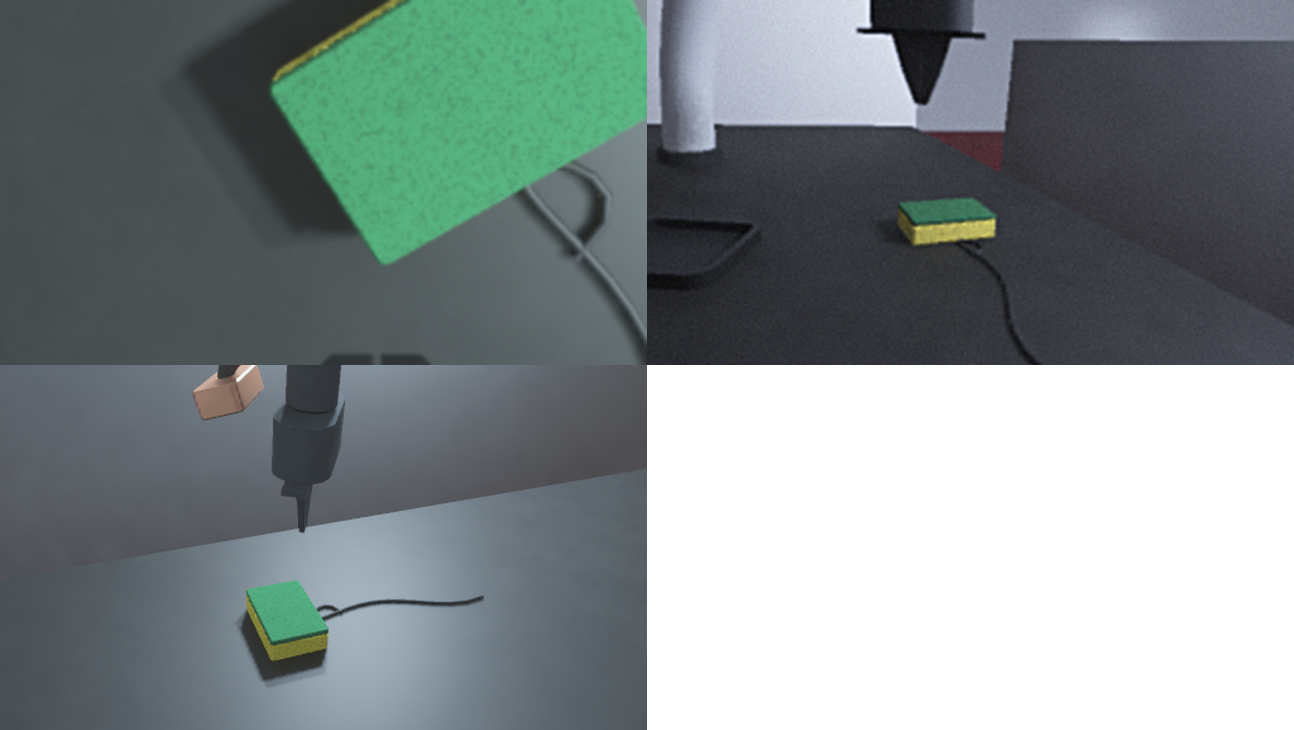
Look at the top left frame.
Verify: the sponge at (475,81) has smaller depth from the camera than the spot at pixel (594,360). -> Yes.
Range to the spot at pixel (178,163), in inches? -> 10.3 inches.
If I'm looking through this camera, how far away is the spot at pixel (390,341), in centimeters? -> 27.6 centimeters.
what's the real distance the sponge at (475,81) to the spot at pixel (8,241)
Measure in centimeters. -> 15.7 centimeters.
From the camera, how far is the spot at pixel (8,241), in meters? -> 0.270 meters.
